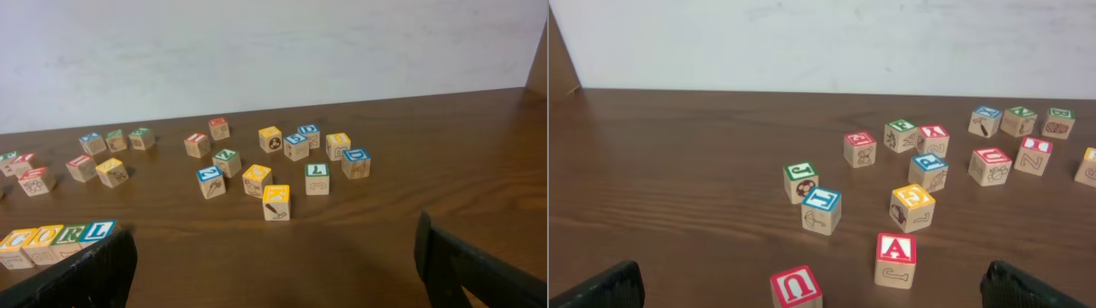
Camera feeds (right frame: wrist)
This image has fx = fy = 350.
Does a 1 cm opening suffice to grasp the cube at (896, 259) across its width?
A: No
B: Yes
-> A
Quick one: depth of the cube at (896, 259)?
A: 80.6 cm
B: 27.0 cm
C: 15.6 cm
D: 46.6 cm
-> B
